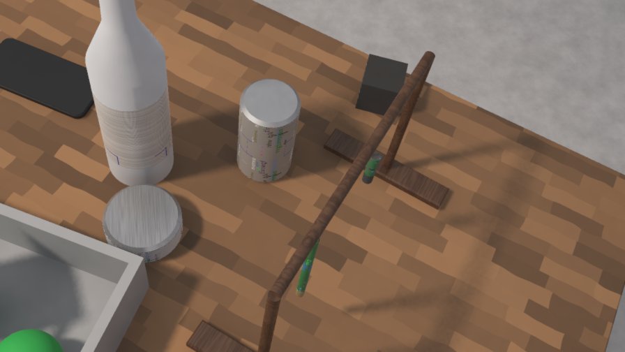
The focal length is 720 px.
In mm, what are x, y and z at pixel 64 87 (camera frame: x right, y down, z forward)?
(-307, -109, 892)

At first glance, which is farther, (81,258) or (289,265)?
(81,258)

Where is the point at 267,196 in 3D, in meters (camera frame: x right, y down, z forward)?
(-0.053, 0.024, 0.855)

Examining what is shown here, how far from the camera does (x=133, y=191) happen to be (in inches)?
31.42

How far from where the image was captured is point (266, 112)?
76.8 cm

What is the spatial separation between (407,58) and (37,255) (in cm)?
137.8

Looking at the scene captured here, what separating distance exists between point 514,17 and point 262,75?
4.484 ft

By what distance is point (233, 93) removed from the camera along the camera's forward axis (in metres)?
0.928

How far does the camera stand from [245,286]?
0.794 meters

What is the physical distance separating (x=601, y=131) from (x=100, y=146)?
147.4 cm

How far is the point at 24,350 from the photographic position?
2.173ft

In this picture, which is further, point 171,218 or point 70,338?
point 171,218

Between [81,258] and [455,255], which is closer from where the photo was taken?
[81,258]

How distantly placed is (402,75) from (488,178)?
0.555ft

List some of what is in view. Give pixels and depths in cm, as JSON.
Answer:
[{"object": "cube", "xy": [380, 84], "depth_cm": 89.9}, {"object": "phone", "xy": [44, 78], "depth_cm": 89.5}, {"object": "battery", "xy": [371, 167], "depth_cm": 68.8}, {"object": "pen", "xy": [306, 272], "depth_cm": 66.3}]

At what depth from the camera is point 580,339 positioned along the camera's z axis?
0.808 meters

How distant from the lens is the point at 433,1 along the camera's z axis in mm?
2099

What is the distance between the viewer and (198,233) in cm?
82.0
